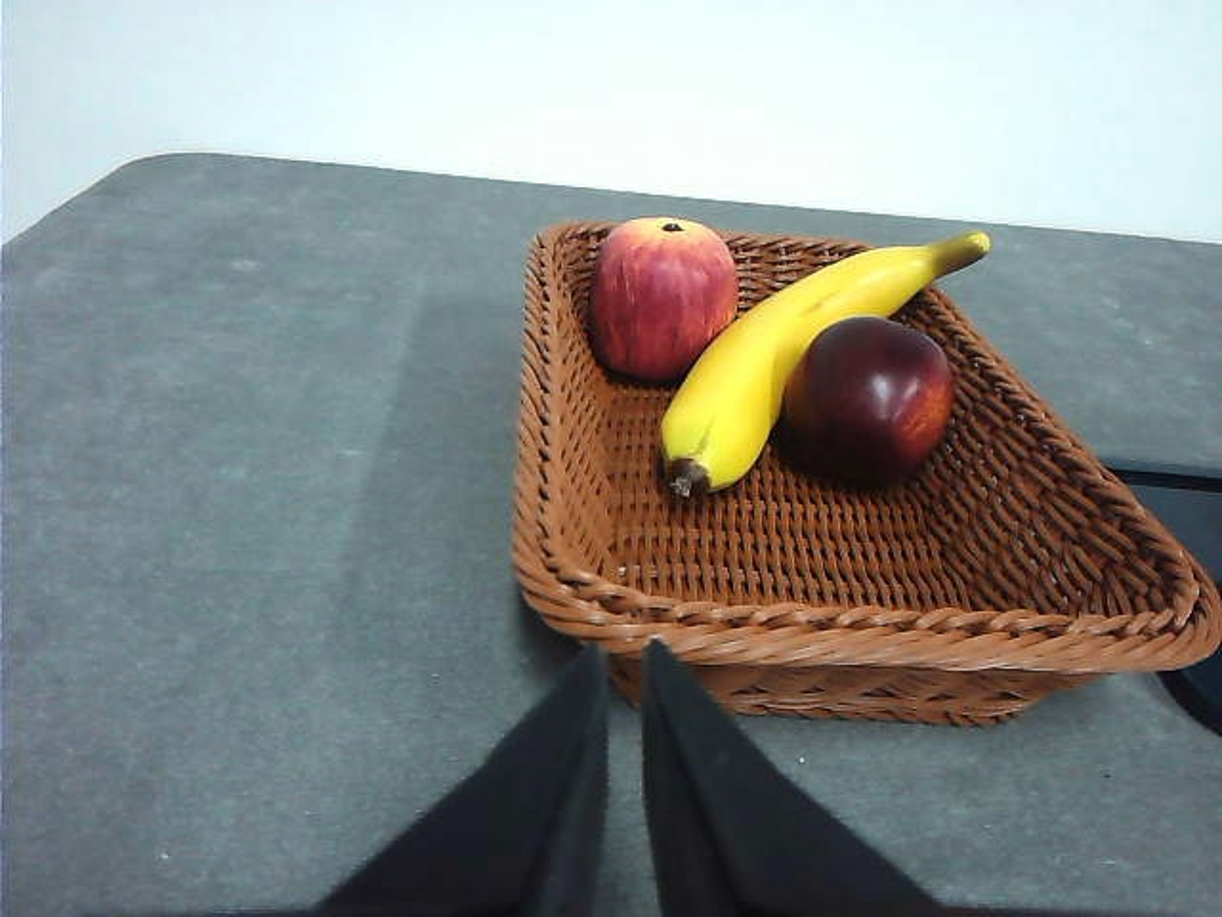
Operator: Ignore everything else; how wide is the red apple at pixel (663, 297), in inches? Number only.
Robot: 2.6
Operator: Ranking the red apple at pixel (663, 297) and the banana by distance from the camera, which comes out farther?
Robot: red apple
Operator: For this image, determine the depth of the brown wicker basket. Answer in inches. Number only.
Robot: 12.2
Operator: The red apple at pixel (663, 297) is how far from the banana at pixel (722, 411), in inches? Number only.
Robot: 3.0
